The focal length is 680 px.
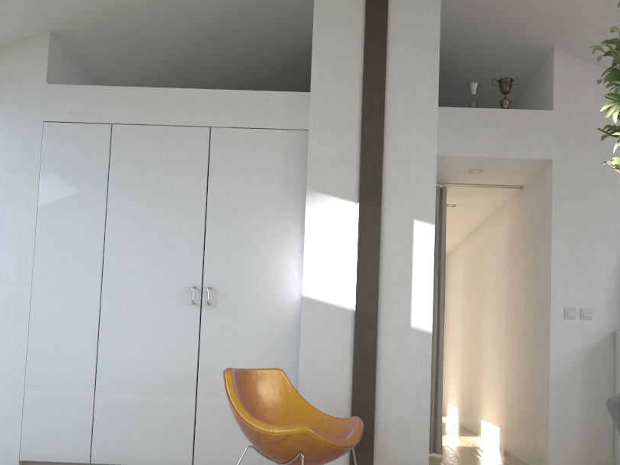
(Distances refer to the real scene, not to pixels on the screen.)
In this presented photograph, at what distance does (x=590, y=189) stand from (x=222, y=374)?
2977 millimetres

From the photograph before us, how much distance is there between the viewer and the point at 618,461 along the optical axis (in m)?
4.57

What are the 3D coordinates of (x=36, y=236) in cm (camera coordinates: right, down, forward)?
(-175, 3, 444)

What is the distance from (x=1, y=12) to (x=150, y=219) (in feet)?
4.91

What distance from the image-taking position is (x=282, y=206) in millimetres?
4404

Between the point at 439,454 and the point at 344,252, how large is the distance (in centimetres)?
237

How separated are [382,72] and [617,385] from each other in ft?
8.90

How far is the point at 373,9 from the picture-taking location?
443cm

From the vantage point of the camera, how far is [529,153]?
5067 millimetres

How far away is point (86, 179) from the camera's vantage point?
4.49 m

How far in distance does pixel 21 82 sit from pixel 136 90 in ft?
2.51

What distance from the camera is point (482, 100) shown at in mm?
6554

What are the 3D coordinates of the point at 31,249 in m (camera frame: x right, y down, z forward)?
(-1.78, 0.12, 4.42)

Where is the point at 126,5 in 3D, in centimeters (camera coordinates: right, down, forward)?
(-121, -148, 469)

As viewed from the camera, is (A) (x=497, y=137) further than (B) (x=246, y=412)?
Yes

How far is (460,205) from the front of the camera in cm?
666

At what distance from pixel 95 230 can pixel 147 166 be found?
1.75ft

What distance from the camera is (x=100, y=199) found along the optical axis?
446 cm

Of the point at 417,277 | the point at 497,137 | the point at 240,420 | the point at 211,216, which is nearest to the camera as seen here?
the point at 240,420

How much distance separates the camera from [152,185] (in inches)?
176

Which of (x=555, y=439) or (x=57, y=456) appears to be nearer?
(x=57, y=456)

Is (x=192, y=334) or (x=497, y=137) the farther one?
(x=497, y=137)

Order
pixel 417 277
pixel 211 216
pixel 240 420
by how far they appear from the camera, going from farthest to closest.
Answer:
pixel 211 216 → pixel 417 277 → pixel 240 420
